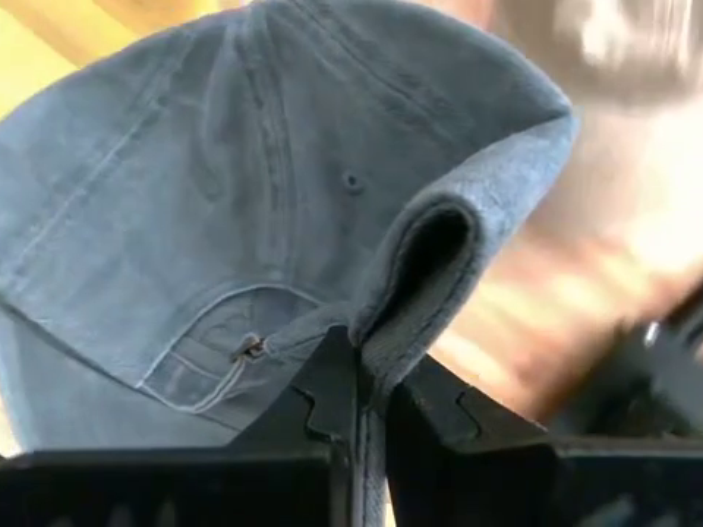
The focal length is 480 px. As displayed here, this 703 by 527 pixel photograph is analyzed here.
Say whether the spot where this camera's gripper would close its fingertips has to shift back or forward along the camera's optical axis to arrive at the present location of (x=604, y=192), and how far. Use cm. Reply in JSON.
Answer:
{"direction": "forward", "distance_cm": 22.8}

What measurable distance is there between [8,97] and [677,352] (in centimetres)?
51.9

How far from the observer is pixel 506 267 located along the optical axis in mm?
348

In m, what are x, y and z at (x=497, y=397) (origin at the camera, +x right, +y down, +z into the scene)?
(0.111, 0.102, 0.367)

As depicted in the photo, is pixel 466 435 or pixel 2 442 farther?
pixel 2 442

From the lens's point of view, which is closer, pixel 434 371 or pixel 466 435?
pixel 466 435

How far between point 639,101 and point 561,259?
0.12 meters

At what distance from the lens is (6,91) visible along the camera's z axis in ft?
1.08

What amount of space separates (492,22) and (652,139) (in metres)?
0.14

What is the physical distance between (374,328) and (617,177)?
0.31 meters

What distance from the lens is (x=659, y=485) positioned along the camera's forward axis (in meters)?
0.04

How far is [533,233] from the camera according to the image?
343 millimetres

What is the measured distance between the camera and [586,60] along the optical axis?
1.019 feet

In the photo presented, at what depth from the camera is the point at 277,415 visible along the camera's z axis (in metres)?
0.06

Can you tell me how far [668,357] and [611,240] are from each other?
3.71 inches

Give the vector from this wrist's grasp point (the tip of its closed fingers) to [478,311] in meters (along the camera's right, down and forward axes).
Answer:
(0.089, 0.016, 0.245)

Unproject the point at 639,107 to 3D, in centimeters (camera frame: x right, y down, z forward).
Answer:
(19.2, -10.4, 32.6)

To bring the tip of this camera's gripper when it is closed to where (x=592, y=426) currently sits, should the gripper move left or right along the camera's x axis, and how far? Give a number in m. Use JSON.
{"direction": "right", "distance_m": 0.165}

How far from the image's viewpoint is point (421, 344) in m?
0.08

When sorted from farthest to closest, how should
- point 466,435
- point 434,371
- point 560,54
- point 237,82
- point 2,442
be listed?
point 2,442
point 560,54
point 237,82
point 434,371
point 466,435

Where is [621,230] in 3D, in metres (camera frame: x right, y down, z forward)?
(0.189, -0.023, 0.342)

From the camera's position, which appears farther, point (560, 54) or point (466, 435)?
point (560, 54)

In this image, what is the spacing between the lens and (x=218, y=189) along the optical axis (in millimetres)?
187

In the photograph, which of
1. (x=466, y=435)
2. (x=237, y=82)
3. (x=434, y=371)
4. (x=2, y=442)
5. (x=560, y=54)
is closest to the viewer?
(x=466, y=435)

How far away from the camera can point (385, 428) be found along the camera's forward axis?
86 millimetres

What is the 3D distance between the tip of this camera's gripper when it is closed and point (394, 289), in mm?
22

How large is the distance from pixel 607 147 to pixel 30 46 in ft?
1.35
